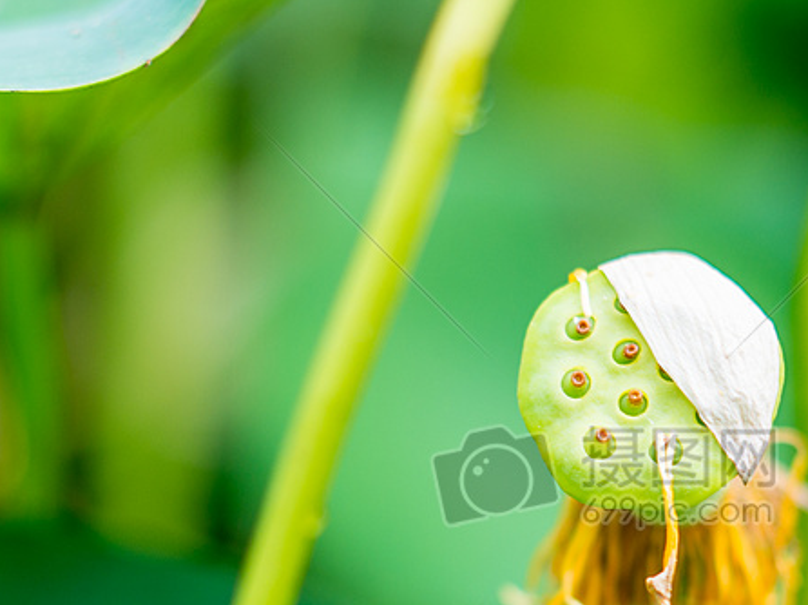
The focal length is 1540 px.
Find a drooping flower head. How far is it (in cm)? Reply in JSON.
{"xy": [660, 495], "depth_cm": 23.6}
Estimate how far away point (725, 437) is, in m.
0.229
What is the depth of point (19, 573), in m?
0.353
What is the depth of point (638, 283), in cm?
23.0
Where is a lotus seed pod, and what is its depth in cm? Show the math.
Location: (649, 381)
Edge pixels: (528, 426), (776, 334)
Span in pixels = sqrt((776 - 528)^2 + (426 - 334)^2) = 265 px
Actual span ≈ 4.0 cm
Depth = focal length * actual span / span in pixels = 1540 * 4.0 / 265 = 23.2 cm
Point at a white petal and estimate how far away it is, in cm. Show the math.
Location: (707, 345)
Edge pixels: (645, 254), (767, 446)
Span in pixels = sqrt((767 - 645)^2 + (446 - 254)^2) = 227 px
Actual span ≈ 3.4 cm
Depth = focal length * actual span / span in pixels = 1540 * 3.4 / 227 = 23.1 cm
